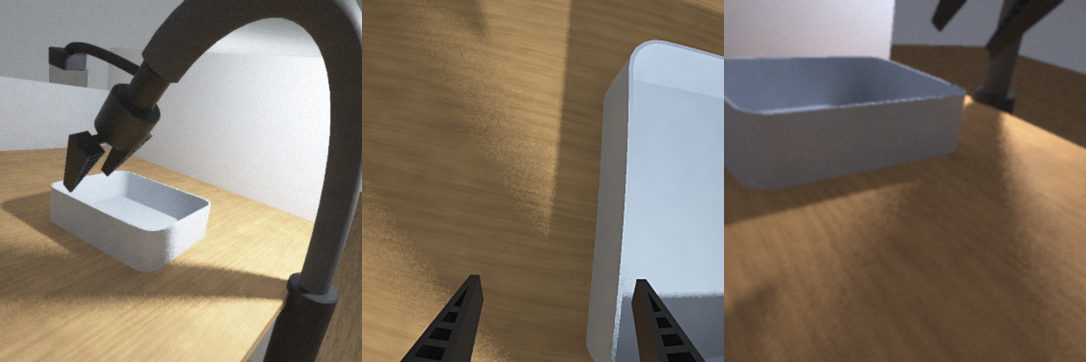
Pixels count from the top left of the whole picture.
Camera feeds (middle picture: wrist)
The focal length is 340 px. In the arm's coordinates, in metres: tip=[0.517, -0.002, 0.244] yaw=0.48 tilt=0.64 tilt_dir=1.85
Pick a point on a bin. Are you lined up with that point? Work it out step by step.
Bin: pixel (711, 215)
Spot straight below the gripper: (533, 263)
Gap right in the image ~ 0.196 m
Gap up in the image ~ 0.050 m
Image right, in the arm's axes = (cos(yaw), sin(yaw)) = (cos(0.48), sin(0.48)) = (0.887, 0.462)
Image up, in the arm's axes = (-sin(yaw), cos(yaw)) = (-0.462, 0.887)
Move = gap right * image right + gap up * image up = 0.196 * (0.887, 0.462) + 0.050 * (-0.462, 0.887) = (0.151, 0.135) m
Target = tip + move = (0.517, -0.002) + (0.151, 0.135) = (0.668, 0.133) m
Length of the move = sqrt(0.151**2 + 0.135**2) = 0.203 m
Lined up (within 0.02 m)? 0.203 >= 0.02, so no
